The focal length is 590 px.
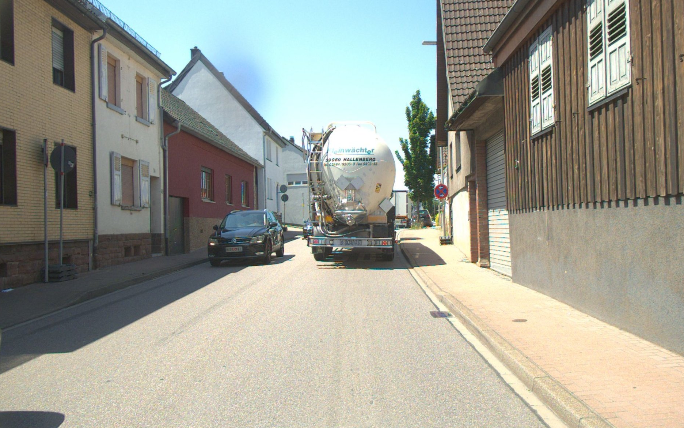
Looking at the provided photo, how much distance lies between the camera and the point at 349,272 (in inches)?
583

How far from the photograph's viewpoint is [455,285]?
11549mm

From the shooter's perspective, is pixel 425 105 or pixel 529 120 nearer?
pixel 529 120

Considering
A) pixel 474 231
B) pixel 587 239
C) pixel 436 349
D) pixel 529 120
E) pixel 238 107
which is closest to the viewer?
pixel 436 349

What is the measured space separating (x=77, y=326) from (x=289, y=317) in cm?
300

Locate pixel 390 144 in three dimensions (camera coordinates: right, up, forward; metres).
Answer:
(1.32, 1.78, 15.93)

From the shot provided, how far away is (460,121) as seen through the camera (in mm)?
14302

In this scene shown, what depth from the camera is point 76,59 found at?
14669mm

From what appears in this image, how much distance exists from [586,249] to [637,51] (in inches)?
102

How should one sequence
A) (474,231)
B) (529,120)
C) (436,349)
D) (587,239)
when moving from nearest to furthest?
(436,349), (587,239), (529,120), (474,231)

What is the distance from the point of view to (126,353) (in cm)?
656

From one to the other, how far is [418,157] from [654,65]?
1538 inches

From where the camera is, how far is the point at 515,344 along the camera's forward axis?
6.21 meters

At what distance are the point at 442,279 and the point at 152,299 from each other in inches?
236

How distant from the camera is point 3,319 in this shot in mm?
4342

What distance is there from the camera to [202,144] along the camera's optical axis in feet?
85.3

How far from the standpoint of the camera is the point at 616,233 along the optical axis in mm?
6698

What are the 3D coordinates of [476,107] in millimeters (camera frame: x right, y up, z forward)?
(2865, 2167, 12552)

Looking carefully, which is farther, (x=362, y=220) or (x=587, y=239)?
(x=362, y=220)

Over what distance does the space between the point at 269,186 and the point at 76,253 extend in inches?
1169

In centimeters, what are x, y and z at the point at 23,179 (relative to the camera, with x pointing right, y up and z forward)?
(-659, 68, 1225)

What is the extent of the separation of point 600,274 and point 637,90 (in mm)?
2242

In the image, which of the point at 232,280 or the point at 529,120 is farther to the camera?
the point at 232,280
